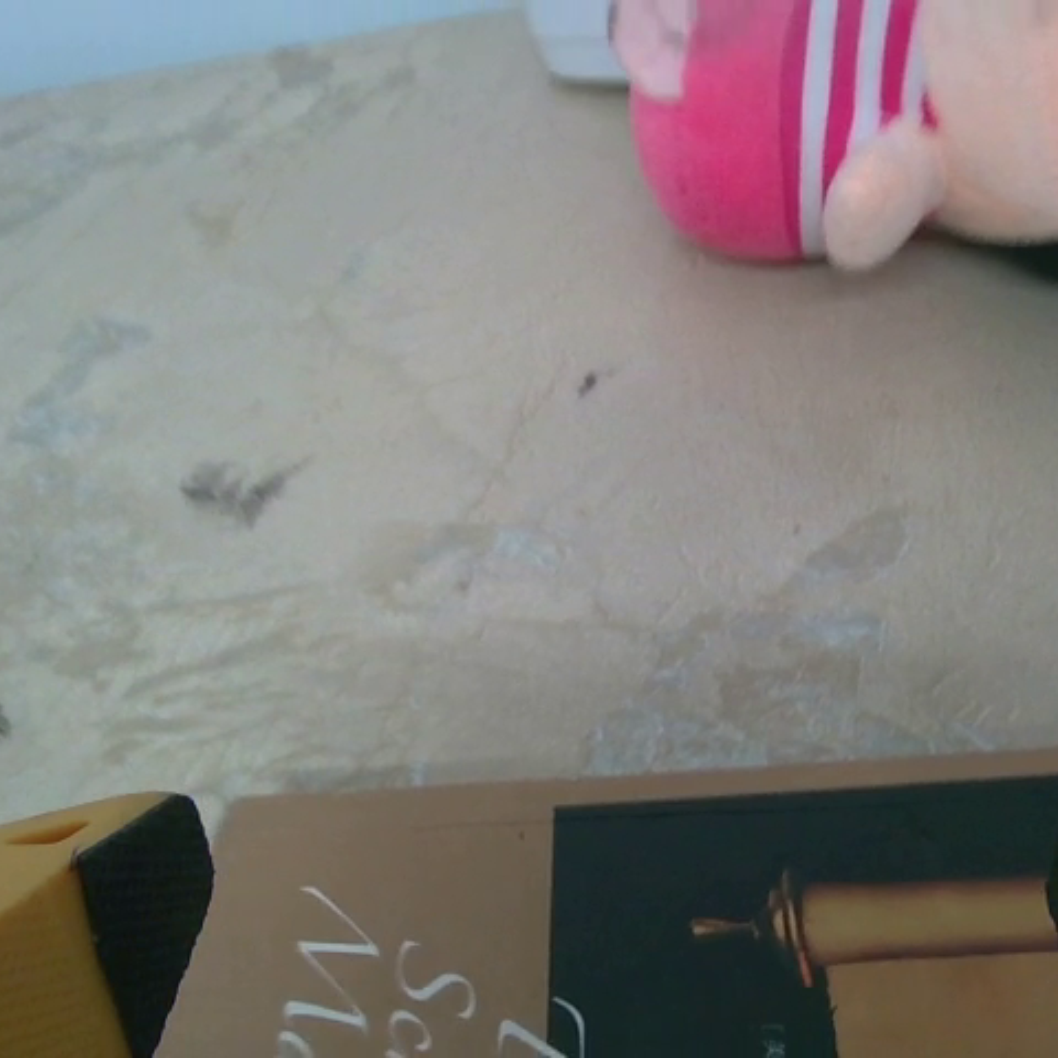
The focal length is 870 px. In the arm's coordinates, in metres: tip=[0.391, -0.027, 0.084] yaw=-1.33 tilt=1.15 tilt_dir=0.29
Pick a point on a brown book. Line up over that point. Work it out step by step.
Brown book: at (803, 926)
Spot straight below the gripper: (665, 957)
Offset right in the picture ≈ 0.023 m
Offset up in the picture ≈ 0.004 m
Picture right, in the arm's axes = (cos(yaw), sin(yaw)) = (cos(-1.33), sin(-1.33)) = (0.238, -0.971)
Picture up, in the arm's axes = (-sin(yaw), cos(yaw)) = (0.971, 0.238)
Move = offset right × picture right + offset up × picture up = 0.023 × (0.238, -0.971) + 0.004 × (0.971, 0.238) = (0.009, -0.021) m
Target = tip + move = (0.391, -0.027) + (0.009, -0.021) = (0.400, -0.048) m
Distance to move = √(0.009² + (-0.021)²) = 0.023 m
Lined up before moving (within 0.02 m)? 0.023 ≥ 0.02, so no
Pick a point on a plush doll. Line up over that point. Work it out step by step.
Plush doll: at (913, 111)
Spot straight below the gripper: (665, 957)
Offset right in the picture ≈ 0.064 m
Offset up in the picture ≈ 0.167 m
Picture right, in the arm's axes = (cos(yaw), sin(yaw)) = (cos(-1.33), sin(-1.33)) = (0.238, -0.971)
Picture up, in the arm's axes = (-sin(yaw), cos(yaw)) = (0.971, 0.238)
Move = offset right × picture right + offset up × picture up = 0.064 × (0.238, -0.971) + 0.167 × (0.971, 0.238) = (0.177, -0.022) m
Target = tip + move = (0.391, -0.027) + (0.177, -0.022) = (0.568, -0.049) m
Distance to move = √(0.177² + (-0.022)²) = 0.178 m
Lined up before moving (within 0.02 m)? 0.178 ≥ 0.02, so no
